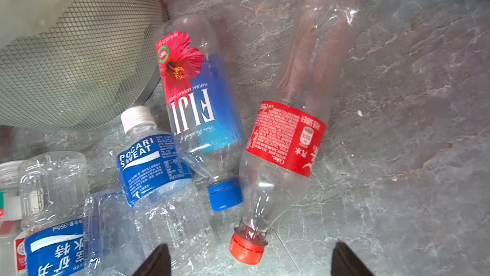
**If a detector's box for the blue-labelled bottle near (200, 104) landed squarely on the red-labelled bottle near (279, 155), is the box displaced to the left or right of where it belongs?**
right

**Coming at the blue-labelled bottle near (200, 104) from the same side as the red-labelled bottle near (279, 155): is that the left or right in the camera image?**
right

